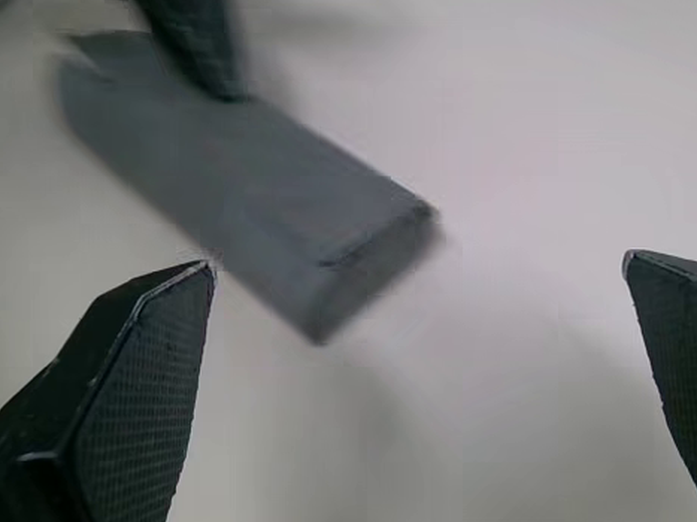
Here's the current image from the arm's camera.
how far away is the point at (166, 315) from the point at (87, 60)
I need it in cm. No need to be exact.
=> Roughly 19 centimeters.
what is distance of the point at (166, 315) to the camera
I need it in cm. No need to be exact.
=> 8 centimeters from the camera.
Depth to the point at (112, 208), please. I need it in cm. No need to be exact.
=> Around 23 centimeters.
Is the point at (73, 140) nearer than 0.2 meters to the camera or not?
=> no
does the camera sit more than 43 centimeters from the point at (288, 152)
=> no
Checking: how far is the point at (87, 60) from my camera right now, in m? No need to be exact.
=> The point at (87, 60) sits about 0.23 meters away.
